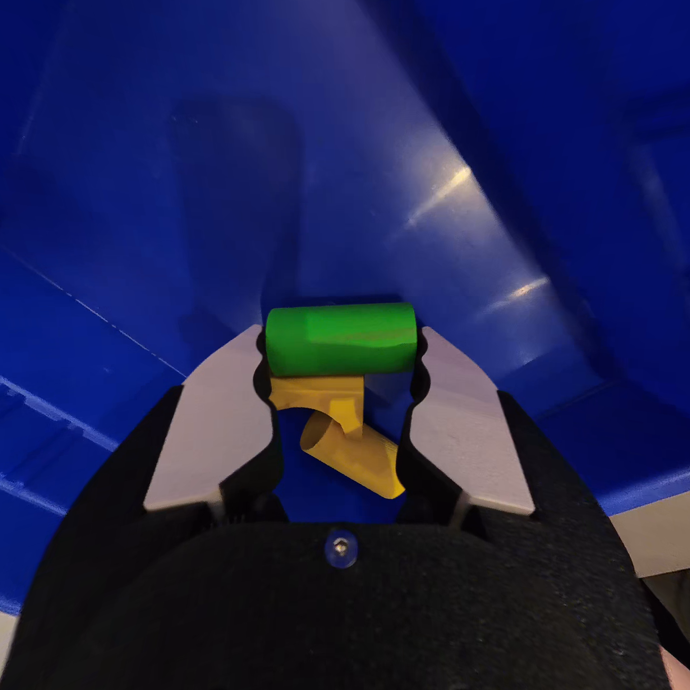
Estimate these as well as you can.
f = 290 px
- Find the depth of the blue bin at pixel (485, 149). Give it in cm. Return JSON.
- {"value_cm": 10.8}
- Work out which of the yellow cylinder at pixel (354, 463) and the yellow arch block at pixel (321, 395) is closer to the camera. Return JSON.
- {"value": "yellow arch block"}
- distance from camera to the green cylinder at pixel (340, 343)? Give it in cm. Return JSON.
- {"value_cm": 11.7}
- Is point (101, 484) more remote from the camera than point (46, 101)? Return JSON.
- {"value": false}
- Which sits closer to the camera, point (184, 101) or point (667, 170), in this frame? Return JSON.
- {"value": "point (667, 170)"}
